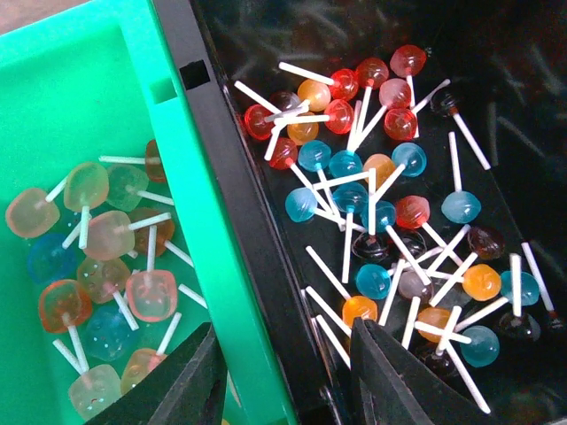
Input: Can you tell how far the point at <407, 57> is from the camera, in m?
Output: Somewhere near 0.158 m.
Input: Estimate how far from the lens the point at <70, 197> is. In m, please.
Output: 0.146 m.
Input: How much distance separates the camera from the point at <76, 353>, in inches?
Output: About 5.6 in from the camera.
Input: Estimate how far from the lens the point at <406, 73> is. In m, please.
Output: Close to 0.160 m.
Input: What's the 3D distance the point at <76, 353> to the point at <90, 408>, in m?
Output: I get 0.022 m.
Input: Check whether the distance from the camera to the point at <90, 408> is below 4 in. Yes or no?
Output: No.
